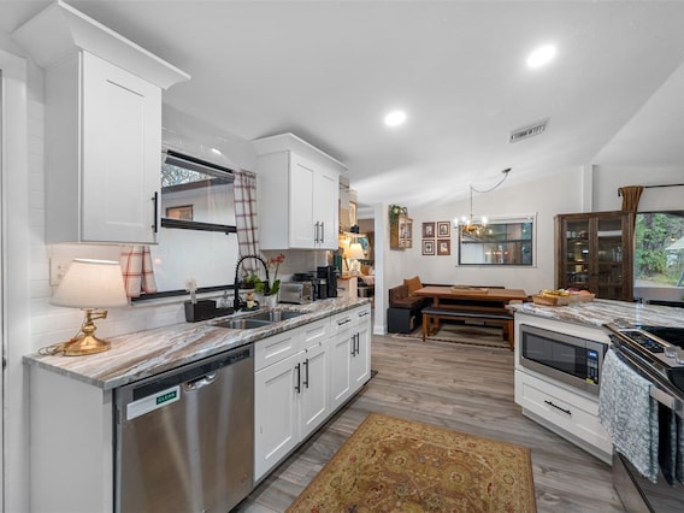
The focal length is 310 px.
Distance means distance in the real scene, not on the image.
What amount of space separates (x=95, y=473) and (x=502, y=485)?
2.04 meters

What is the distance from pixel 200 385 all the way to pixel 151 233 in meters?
0.81

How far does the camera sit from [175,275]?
2191 mm

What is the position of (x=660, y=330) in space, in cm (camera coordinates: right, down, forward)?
(170, 40, 155)

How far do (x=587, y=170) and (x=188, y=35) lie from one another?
6172 mm

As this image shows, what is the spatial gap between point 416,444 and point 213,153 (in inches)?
103

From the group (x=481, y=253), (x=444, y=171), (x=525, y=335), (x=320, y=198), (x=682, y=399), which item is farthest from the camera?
(x=481, y=253)

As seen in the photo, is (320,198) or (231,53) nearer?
(231,53)

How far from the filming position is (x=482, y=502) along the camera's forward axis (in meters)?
1.67

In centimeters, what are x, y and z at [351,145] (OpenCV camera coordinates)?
(10, -107, 296)

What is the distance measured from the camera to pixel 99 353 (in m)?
1.46

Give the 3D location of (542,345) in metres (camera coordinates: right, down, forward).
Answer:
(1.56, 0.69, 2.30)

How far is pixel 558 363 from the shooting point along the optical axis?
2178mm

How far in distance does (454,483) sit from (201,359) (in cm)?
163

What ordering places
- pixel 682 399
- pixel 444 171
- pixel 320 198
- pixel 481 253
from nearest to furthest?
pixel 682 399 < pixel 320 198 < pixel 444 171 < pixel 481 253

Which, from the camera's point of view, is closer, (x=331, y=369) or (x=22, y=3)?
(x=22, y=3)

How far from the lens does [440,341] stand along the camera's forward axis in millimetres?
4803

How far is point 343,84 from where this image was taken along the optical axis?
2.05m

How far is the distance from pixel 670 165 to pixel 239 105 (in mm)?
6309

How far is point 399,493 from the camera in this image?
1.76 meters

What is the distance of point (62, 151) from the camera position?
1.48 metres

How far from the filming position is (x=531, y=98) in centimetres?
257

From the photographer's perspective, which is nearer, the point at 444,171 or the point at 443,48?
the point at 443,48
